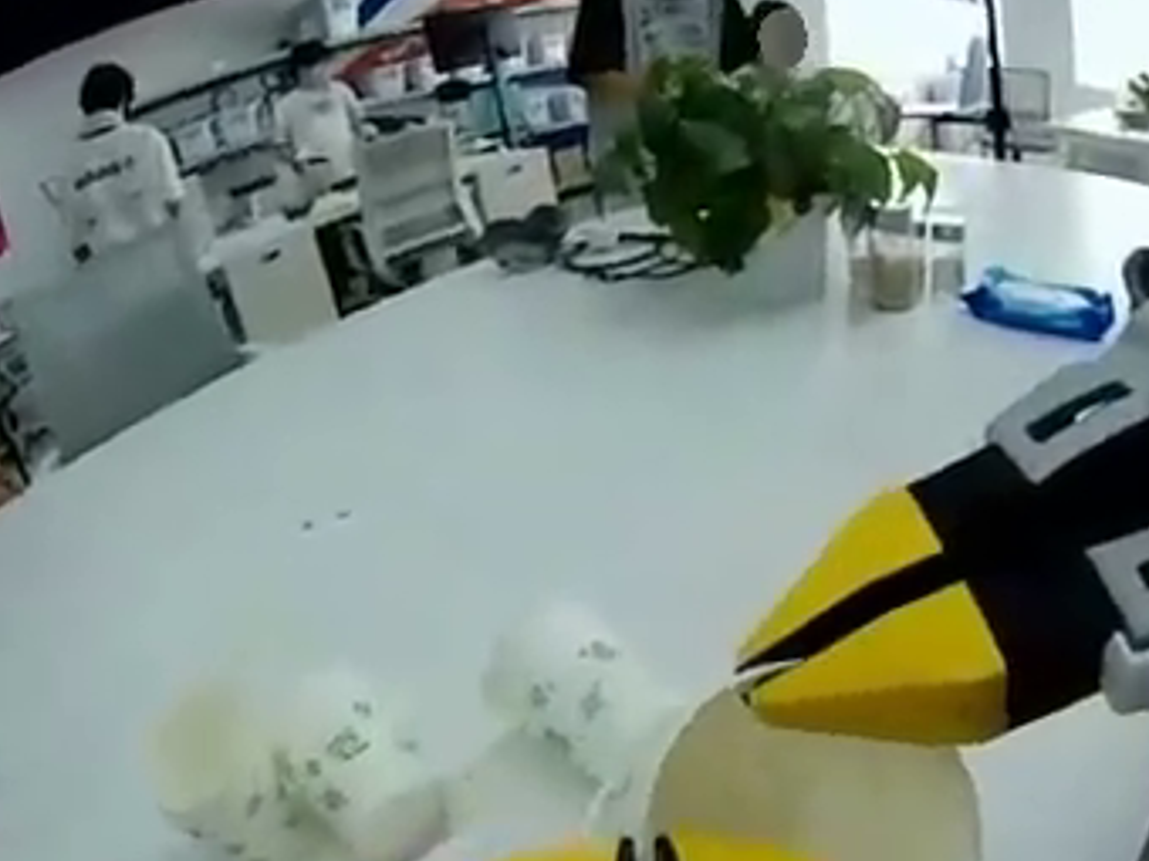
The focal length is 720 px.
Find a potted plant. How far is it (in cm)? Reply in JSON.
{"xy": [741, 160], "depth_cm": 68.5}
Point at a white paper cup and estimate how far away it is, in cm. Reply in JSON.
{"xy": [569, 683], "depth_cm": 31.3}
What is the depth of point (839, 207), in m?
0.788
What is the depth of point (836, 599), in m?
0.133
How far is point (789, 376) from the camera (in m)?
0.669
